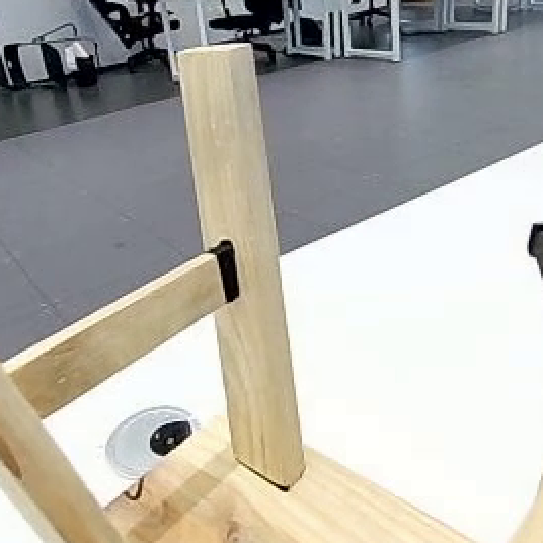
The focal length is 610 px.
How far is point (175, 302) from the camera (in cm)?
25.8
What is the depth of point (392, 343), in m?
0.460
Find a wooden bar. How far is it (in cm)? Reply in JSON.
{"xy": [221, 88], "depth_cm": 25.3}
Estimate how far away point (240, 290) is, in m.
0.281
